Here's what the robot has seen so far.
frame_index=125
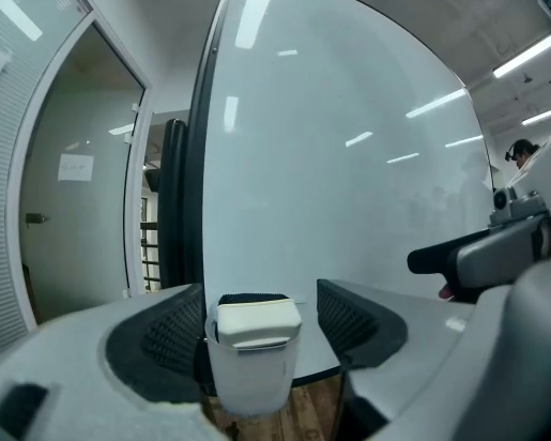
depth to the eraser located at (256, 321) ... 9 centimeters
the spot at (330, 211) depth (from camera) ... 17 centimeters
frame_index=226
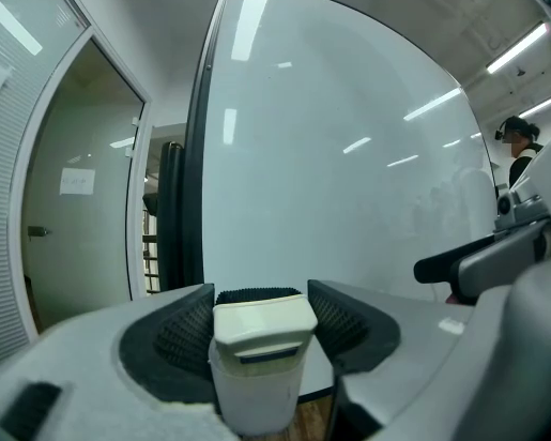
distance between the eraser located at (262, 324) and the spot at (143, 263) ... 165 centimeters
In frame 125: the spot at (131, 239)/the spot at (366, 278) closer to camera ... The spot at (366, 278)
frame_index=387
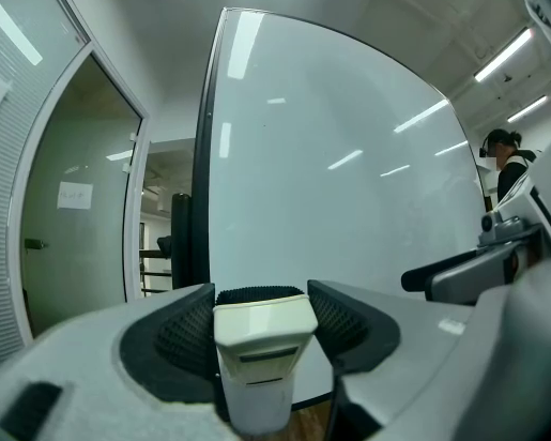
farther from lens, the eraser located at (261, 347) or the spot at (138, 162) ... The spot at (138, 162)
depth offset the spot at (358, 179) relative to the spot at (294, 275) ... 4 centimeters
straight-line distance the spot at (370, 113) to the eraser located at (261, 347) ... 39 centimeters
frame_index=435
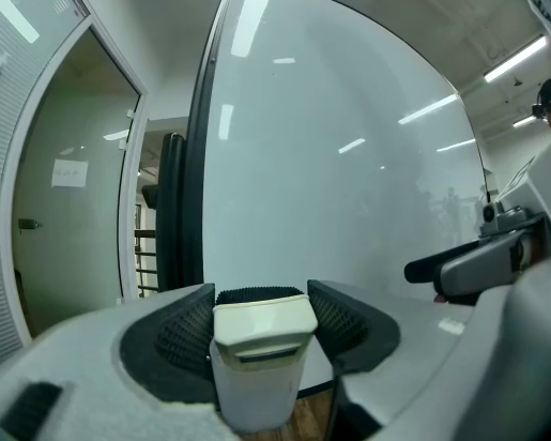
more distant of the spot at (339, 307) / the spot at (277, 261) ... The spot at (277, 261)
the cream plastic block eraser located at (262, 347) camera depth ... 6 centimeters
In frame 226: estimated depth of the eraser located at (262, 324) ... 7 centimeters
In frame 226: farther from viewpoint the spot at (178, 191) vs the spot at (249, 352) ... The spot at (178, 191)
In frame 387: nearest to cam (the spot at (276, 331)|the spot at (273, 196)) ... The spot at (276, 331)
